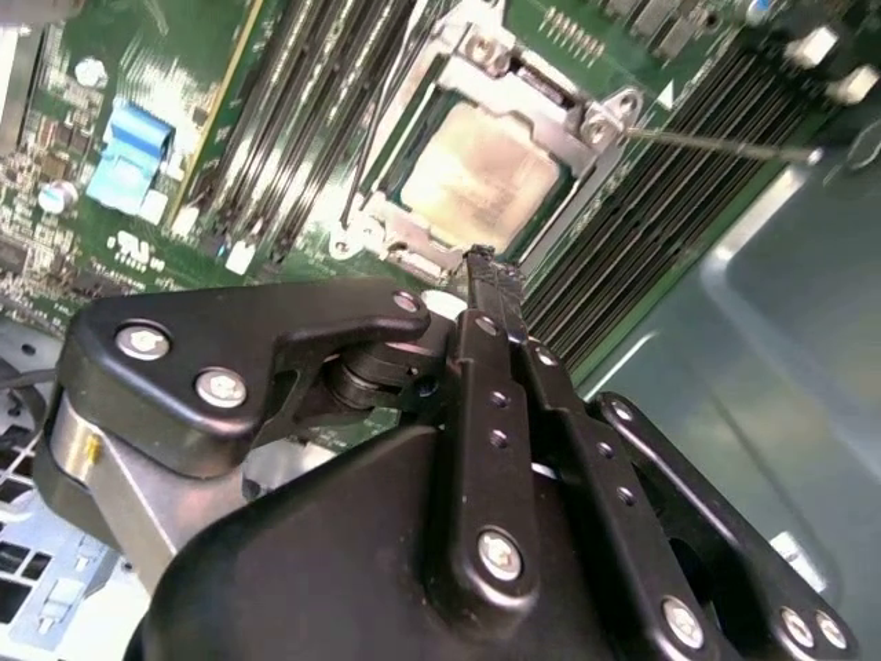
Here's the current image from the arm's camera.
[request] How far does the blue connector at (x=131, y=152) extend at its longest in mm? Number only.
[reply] 34
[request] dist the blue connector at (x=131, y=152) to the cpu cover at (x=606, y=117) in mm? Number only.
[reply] 155
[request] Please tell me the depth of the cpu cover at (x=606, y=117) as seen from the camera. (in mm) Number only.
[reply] 177
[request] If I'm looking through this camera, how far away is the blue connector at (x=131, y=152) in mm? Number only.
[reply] 177
